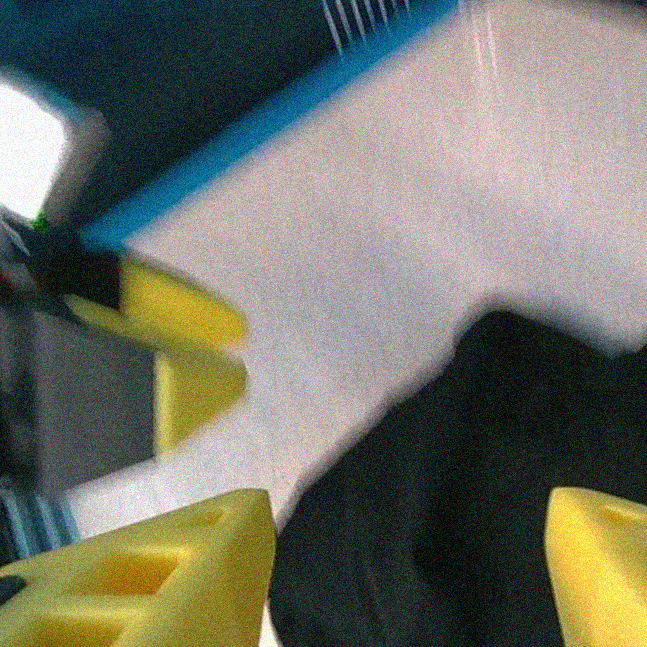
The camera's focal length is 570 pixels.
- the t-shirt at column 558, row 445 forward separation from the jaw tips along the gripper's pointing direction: 0.15 m
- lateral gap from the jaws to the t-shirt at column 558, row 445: 0.07 m right
